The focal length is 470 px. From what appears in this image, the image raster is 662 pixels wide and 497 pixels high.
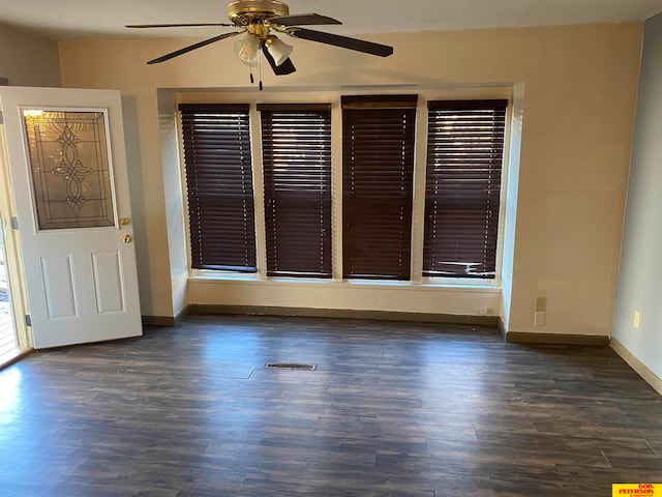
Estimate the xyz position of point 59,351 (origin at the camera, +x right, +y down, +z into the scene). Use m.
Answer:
(-2.31, 0.87, 3.96)

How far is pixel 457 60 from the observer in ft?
12.4

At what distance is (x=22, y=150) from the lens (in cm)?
367

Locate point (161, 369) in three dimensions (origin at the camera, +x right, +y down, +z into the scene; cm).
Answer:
(-132, 94, 365)

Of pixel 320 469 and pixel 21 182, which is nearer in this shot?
pixel 320 469

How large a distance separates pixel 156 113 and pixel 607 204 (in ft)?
12.8

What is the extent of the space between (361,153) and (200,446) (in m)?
2.84

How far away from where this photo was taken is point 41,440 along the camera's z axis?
8.99 feet

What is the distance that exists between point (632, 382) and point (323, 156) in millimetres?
3105

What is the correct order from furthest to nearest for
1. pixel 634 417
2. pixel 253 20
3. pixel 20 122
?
pixel 20 122
pixel 634 417
pixel 253 20

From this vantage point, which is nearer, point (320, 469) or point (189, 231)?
point (320, 469)

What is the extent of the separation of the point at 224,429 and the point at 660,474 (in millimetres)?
2388

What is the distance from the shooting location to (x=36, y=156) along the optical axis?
12.4 ft

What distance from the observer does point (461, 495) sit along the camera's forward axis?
2.29m

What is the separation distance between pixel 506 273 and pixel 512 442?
184 cm

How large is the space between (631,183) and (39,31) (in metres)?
4.88

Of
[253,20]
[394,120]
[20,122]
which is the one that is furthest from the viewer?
[394,120]

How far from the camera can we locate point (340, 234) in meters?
4.61

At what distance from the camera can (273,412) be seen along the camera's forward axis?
3020 mm

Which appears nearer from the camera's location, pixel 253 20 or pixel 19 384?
pixel 253 20

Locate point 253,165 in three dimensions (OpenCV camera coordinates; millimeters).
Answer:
(-755, -815, 4570)

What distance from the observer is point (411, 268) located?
14.9ft

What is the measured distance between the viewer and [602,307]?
3922 mm
